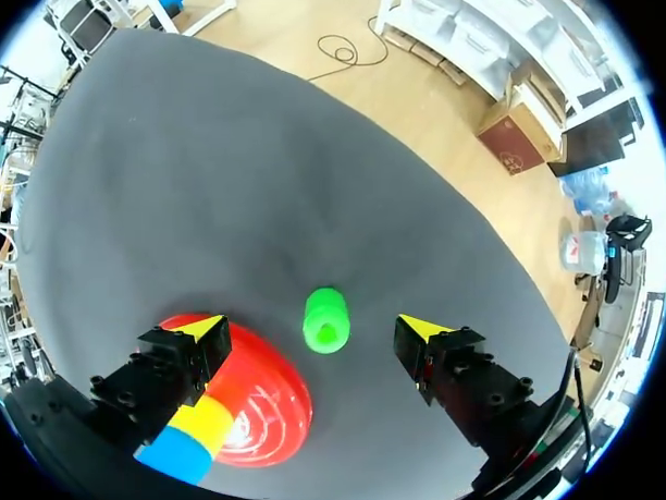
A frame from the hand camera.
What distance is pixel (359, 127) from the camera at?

About 0.158 m from the camera.

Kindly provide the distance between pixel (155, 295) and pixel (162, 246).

About 0.046 m.

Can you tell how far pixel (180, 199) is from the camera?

Close to 0.154 m.

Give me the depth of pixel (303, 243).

Close to 0.161 m.

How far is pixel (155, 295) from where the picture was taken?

Close to 0.156 m.

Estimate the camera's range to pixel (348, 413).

Approximately 0.168 m.

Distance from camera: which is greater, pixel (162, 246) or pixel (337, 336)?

Pixel (162, 246) sits farther back.

